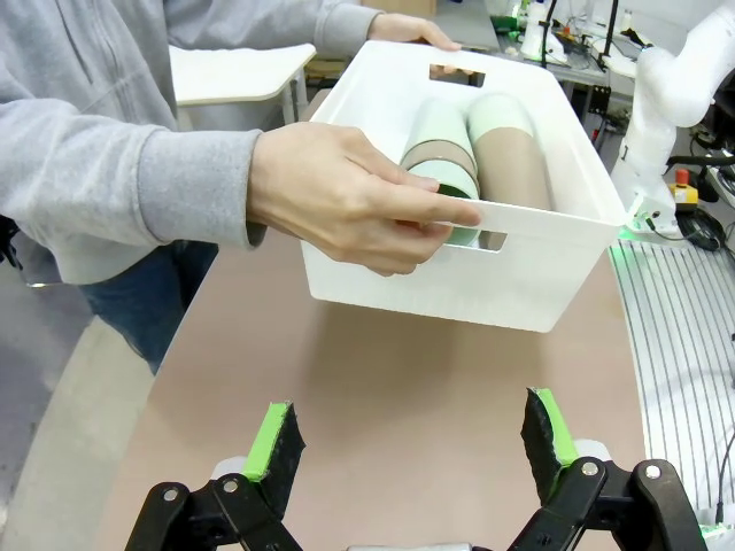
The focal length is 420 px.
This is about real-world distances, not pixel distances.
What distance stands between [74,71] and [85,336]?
1.685 meters

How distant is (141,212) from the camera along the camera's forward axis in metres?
0.255

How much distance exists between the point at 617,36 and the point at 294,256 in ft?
8.829

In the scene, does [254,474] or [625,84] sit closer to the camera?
[254,474]

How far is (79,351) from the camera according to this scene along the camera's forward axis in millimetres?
1569

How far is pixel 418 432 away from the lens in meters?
0.426

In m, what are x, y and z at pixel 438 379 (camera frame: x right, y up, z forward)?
(0.079, -0.111, 0.466)

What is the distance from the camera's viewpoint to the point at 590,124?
1.822m

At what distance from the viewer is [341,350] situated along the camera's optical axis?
0.495 metres

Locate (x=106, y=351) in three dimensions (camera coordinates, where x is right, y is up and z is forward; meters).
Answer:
(-1.162, -0.306, 1.572)

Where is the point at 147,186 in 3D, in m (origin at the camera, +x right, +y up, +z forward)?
(-0.149, 0.064, 0.248)

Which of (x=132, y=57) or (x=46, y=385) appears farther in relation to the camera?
(x=46, y=385)

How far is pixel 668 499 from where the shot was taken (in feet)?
0.218

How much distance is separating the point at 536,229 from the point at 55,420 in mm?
1902

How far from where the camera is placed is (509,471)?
0.391 meters

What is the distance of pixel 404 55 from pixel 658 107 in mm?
549

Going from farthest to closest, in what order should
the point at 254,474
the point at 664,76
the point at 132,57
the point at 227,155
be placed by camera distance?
1. the point at 664,76
2. the point at 132,57
3. the point at 227,155
4. the point at 254,474

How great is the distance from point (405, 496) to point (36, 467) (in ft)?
5.628

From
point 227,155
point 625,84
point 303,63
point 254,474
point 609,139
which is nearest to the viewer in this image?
point 254,474

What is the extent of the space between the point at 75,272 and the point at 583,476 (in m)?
0.706

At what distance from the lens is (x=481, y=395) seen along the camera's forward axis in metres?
0.452

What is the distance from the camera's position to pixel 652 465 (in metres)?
0.078

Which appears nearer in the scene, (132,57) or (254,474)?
(254,474)
